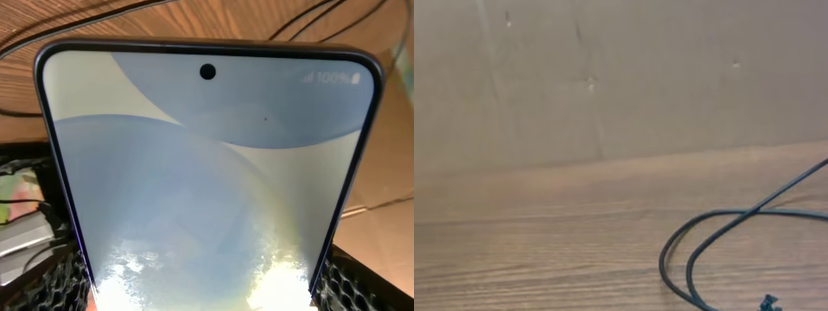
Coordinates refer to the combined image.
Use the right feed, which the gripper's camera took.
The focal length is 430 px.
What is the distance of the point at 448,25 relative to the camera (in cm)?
61.1

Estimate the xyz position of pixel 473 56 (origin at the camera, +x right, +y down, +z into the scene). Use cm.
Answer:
(-22.3, -15.0, 62.5)

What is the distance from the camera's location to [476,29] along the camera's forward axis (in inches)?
23.90

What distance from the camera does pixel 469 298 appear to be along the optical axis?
39.5cm

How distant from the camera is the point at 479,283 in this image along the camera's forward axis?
415mm

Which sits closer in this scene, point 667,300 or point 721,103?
point 667,300

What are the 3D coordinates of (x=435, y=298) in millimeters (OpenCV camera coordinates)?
(-188, 146, 401)

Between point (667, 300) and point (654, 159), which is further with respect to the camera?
point (654, 159)

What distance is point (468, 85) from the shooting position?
644mm

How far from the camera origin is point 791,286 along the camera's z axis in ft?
1.189

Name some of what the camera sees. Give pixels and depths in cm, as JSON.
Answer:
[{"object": "cardboard wall", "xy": [587, 53], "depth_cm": 60.1}]

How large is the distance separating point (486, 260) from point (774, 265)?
0.942 feet

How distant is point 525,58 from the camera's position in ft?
2.015

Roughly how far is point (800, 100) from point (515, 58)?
0.386 metres

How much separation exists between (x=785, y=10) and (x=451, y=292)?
49.7 cm

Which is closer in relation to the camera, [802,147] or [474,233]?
[474,233]

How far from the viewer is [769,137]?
24.06 inches

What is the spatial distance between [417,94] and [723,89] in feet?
1.544
